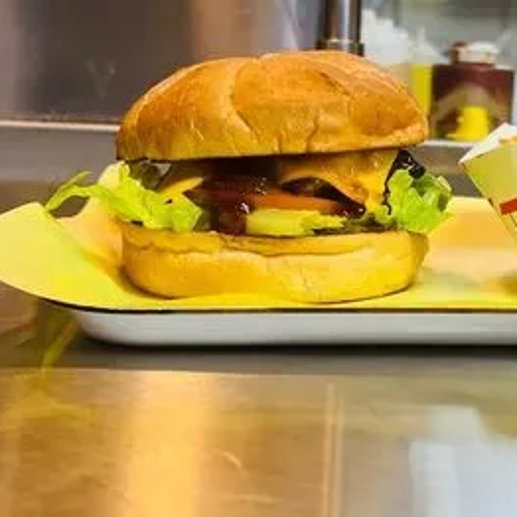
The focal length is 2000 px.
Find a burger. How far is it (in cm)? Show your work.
Location: (273, 182)
Edges: (48, 202), (439, 178)
Size in pixels = sqrt((439 - 48)^2 + (202 - 178)^2) = 392 px
Actual size ≈ 14.5 cm
Depth = focal length * actual size / size in pixels = 2000 * 14.5 / 392 = 74.0 cm
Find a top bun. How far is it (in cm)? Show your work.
Location: (273, 111)
Edges: (123, 119), (415, 103)
Size in pixels = sqrt((415 - 123)^2 + (119 - 103)^2) = 292 px
Actual size ≈ 10.9 cm
Depth = focal length * actual size / size in pixels = 2000 * 10.9 / 292 = 74.7 cm
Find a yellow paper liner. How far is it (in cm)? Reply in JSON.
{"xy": [441, 285], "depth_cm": 75.8}
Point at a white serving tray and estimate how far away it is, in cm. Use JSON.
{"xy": [478, 332], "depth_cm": 70.3}
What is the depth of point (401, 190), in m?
0.763
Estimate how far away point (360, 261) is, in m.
0.720
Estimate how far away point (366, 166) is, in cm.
77.0
